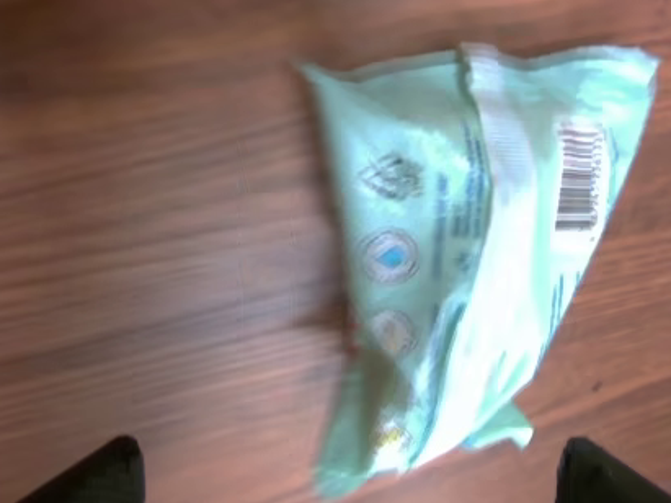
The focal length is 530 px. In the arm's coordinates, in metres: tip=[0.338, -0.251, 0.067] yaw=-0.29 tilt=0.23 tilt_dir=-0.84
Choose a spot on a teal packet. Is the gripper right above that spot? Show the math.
Teal packet: at (480, 139)
Where the gripper would land: (292, 261)
Offset right in the picture ≈ 0.037 m
Offset up in the picture ≈ 0.045 m
Picture right, in the arm's axes = (cos(yaw), sin(yaw)) = (cos(-0.29), sin(-0.29)) = (0.958, -0.286)
Picture up, in the arm's axes = (-sin(yaw), cos(yaw)) = (0.286, 0.958)
Move = offset right · picture right + offset up · picture up = 0.037 · (0.958, -0.286) + 0.045 · (0.286, 0.958) = (0.048, 0.033) m
Target = tip + move = (0.338, -0.251) + (0.048, 0.033) = (0.386, -0.218) m
Distance to move = √(0.048² + 0.033²) = 0.058 m
Lined up (within 0.02 m)? 0.058 ≥ 0.02, so no
